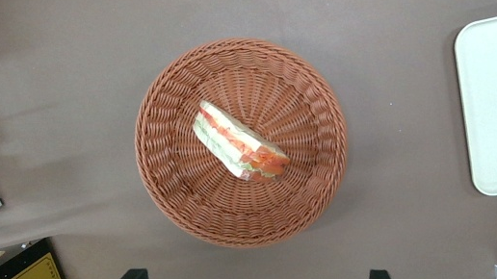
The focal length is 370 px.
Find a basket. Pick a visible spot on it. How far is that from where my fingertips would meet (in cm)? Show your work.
Where the fingertips would meet: pixel (261, 275), depth ≈ 16.3 cm
Basket: pixel (258, 81), depth ≈ 54.2 cm
Ahead = object depth − fingertip depth = 54.2 − 16.3 = 37.9 cm
Right of the fingertips ≈ -3.3 cm
Down from the fingertips ≈ -16.1 cm
Straight-line distance = √(ahead² + right² + down²) = √(37.9² + (-3.3)² + (-16.1)²) = 41.3 cm
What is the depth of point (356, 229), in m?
0.597
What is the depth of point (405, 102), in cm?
56.2
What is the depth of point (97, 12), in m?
0.533
